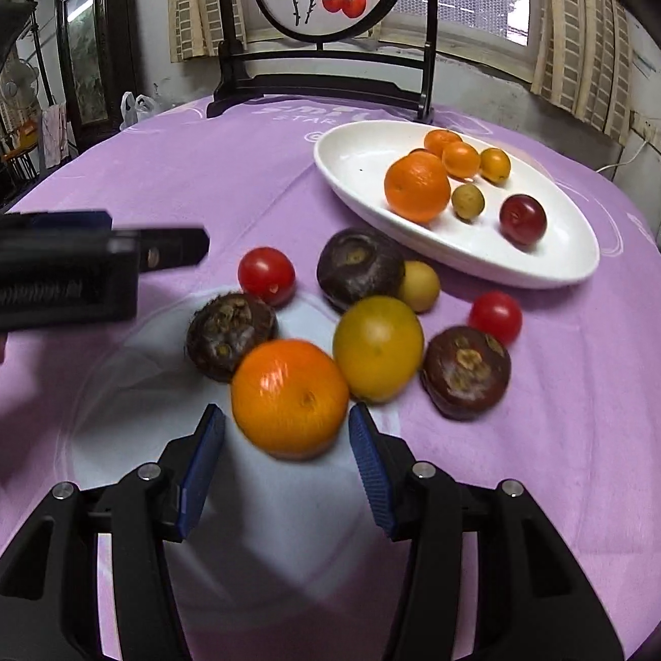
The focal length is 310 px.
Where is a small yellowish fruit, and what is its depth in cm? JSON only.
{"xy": [419, 285], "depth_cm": 14.5}
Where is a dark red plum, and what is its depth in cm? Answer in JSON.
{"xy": [522, 218], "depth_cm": 16.3}
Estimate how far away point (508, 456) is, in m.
0.10
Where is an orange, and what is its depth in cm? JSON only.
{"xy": [290, 398], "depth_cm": 9.9}
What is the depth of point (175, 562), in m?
0.09
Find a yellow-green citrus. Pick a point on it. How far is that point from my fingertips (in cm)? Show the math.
Where the fingertips would meet: pixel (291, 418), depth ≈ 12.9 cm
Yellow-green citrus: pixel (378, 348), depth ≈ 11.0 cm
Ahead = object depth - fingertip depth = 11.0 - 12.9 = -1.9 cm
Right of the fingertips ≈ 3.1 cm
Down from the fingertips ≈ -3.1 cm
Straight-line distance = sqrt(ahead^2 + right^2 + down^2) = sqrt((-1.9)^2 + 3.1^2 + (-3.1)^2) = 4.8 cm
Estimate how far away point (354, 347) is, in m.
0.11
